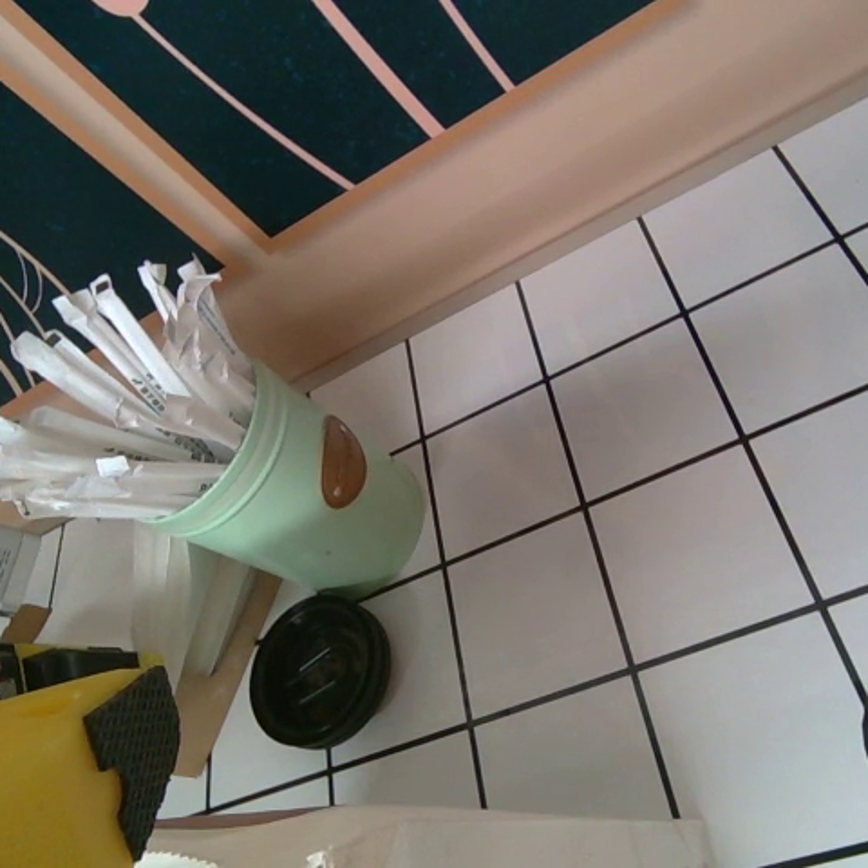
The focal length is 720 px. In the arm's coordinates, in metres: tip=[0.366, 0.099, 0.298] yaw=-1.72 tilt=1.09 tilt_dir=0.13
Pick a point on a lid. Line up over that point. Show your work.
Lid: at (319, 669)
Going straight down, the gripper lands at: (820, 826)
Gap right in the image ≈ -0.272 m
Gap up in the image ≈ 0.096 m
Image right, in the arm's axes = (cos(yaw), sin(yaw)) = (cos(-1.72), sin(-1.72)) = (-0.149, -0.989)
Image up, in the arm's axes = (-sin(yaw), cos(yaw)) = (0.989, -0.149)
Move = gap right × image right + gap up × image up = -0.272 × (-0.149, -0.989) + 0.096 × (0.989, -0.149) = (0.135, 0.255) m
Goal = tip + move = (0.366, 0.099) + (0.135, 0.255) = (0.501, 0.354) m
Length of the move = √(0.135² + 0.255²) = 0.289 m
Lined up before the move (within 0.02 m)? 0.289 ≥ 0.02, so no
